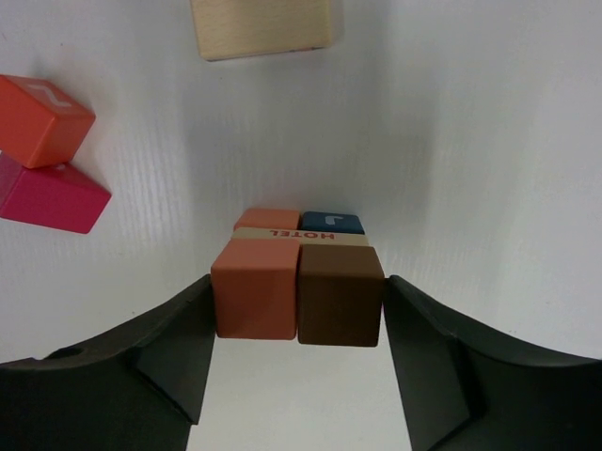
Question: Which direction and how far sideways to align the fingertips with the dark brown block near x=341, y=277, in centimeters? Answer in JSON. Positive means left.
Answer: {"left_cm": -1.4}

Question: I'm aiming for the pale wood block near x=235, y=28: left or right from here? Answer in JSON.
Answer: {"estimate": "left"}

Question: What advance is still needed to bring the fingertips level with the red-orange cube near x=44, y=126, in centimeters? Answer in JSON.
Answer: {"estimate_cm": 5.8}

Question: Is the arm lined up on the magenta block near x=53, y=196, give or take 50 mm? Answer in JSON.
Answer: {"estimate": false}

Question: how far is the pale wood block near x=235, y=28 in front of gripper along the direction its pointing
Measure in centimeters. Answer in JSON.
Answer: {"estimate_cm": 9.0}

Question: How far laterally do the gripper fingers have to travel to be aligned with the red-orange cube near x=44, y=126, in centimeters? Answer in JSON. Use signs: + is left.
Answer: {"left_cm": 11.1}

